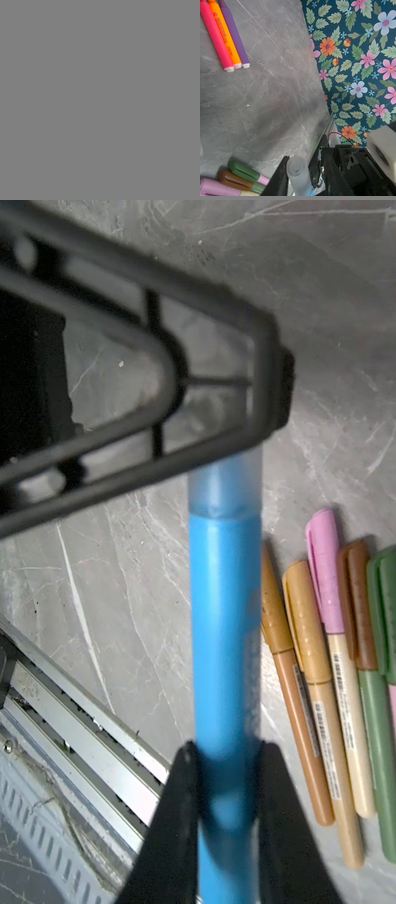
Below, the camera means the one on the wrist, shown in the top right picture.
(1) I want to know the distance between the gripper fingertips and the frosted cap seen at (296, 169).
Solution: ~0.7 inches
